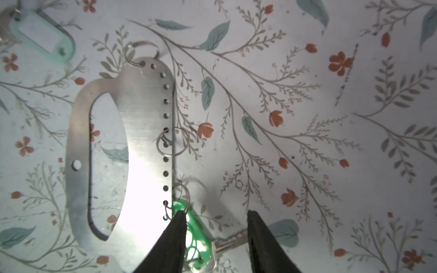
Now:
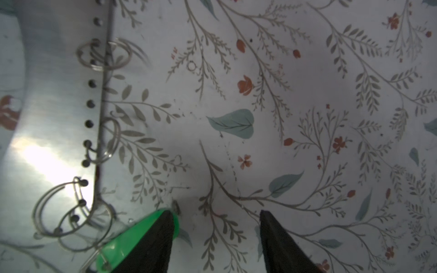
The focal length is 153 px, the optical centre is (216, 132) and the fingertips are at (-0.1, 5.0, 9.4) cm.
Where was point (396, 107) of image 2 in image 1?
out of view
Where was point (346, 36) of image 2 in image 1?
[410, 137]
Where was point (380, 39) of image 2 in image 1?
out of view
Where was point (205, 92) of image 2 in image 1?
[251, 205]
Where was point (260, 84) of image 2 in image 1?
[304, 195]
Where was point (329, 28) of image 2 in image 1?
[383, 132]
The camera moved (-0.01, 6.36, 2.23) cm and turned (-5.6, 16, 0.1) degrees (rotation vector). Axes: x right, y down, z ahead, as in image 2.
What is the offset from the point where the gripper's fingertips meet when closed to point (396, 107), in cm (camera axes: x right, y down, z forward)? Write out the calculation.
Match in image 1: out of view, so can't triangulate
Depth by eye ≈ 14.6 cm
Right of the camera = (x - centre x) × depth / focal length = (396 - 216) × 14.6 / 153 = 17.2 cm
Down from the camera = (y - centre y) × depth / focal length = (107 - 132) × 14.6 / 153 = -2.4 cm
From the fingertips = (right, down, depth) - fingertips = (17.2, -2.4, 14.6) - (-0.1, 5.0, 9.4) = (17.3, -7.4, 5.2) cm
If I closed now, would that point be between the fingertips? no
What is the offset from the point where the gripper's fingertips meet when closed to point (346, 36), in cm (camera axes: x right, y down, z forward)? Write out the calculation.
Match in image 1: (410, 137)
Lens distortion: small
With the camera's turn undone = (410, 137) rotated by (5.6, -16, -0.1) degrees = (326, 122)
Shift in y = 122 - 36 = 86 px
Pixels from centre = 122 - 132 = -10 px
Depth = (focal length × move down - pixels from centre × move ahead) / shift = (153 × 6.36 - (-10) × 2.23) / 86 = (973.08 - (-22.3)) / 86 = 995.38 / 86 = 11.6 cm
Right of the camera ≈ 9.9 cm
Down from the camera ≈ -6.8 cm
From the fingertips = (right, down, depth) - fingertips = (9.9, -6.8, 11.6) - (-0.1, 5.0, 9.4) = (10.0, -11.8, 2.2) cm
If I closed now, would that point be between the fingertips? no
